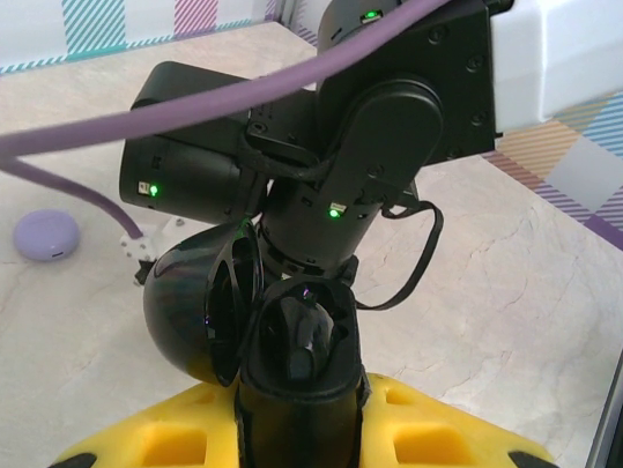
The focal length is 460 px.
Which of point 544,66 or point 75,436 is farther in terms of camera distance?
point 75,436

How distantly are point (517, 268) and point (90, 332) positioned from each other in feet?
1.49

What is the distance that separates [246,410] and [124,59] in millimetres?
648

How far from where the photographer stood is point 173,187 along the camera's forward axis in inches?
7.95

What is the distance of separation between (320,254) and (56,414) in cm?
21.9

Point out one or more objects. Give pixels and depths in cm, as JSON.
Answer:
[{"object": "lid", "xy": [194, 313], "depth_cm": 6.8}, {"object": "marbled beige tabletop", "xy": [28, 348], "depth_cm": 32.1}, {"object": "small pale lilac round case", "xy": [45, 235], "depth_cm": 36.9}]

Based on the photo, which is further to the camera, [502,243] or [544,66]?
[502,243]

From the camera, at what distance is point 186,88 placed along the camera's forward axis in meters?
0.19

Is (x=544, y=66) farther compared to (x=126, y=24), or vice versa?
(x=126, y=24)

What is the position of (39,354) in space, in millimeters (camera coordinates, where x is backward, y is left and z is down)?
(-321, 197, 87)

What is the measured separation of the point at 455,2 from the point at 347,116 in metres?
0.05

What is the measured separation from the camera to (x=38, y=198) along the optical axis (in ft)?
1.35

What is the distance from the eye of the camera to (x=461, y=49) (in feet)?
0.49

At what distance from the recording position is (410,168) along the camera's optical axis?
0.17 meters

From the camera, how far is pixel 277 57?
730 mm

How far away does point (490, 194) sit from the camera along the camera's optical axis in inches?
24.74

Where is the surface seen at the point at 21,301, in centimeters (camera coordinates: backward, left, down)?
(-34.3, 22.5, 5.2)

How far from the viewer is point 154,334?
2.82 inches
